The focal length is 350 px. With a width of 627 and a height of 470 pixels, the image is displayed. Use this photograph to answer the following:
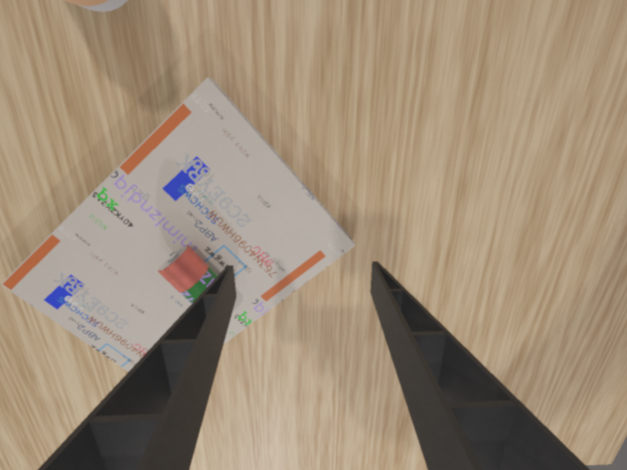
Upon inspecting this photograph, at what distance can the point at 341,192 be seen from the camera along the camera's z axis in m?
0.24

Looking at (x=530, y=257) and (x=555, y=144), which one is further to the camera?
(x=530, y=257)

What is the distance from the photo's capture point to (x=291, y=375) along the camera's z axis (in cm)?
31.0

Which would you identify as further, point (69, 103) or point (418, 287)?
point (418, 287)

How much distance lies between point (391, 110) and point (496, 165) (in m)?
0.09

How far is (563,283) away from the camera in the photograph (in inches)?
11.31

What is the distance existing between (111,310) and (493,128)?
30.3 cm

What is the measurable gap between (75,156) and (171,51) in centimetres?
9.4

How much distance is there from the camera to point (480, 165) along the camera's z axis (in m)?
0.24

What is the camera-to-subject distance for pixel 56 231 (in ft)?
0.77

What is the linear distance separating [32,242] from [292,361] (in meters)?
0.22

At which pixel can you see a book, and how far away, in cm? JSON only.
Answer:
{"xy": [171, 208], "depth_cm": 23.2}

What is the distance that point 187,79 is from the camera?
211 millimetres

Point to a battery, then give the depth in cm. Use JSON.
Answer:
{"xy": [187, 273], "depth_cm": 22.5}

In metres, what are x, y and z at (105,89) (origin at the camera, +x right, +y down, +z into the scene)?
(-0.127, -0.089, 0.211)

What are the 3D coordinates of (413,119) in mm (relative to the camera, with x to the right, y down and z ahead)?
(66, -76, 228)

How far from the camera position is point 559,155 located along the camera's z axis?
24.4cm

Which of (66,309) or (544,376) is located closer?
(66,309)

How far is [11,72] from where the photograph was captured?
0.20 meters
